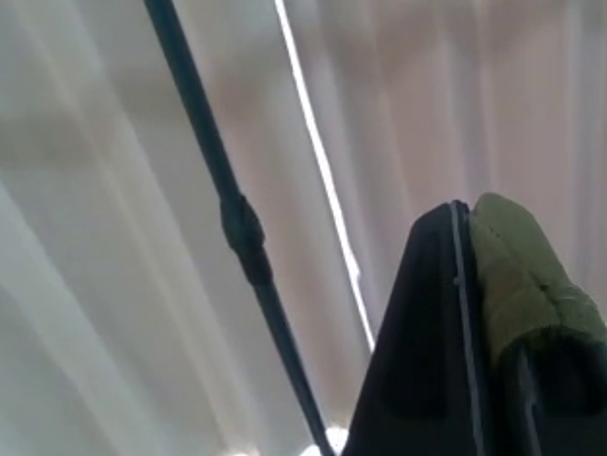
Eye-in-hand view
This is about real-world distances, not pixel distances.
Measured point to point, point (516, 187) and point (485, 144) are 0.106 metres apart.
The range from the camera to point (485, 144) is 0.946 metres.
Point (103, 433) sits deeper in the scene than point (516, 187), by 0.194 metres.
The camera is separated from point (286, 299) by 1.068 metres.
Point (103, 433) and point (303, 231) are 0.548 metres apart.
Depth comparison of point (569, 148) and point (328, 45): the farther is point (569, 148).
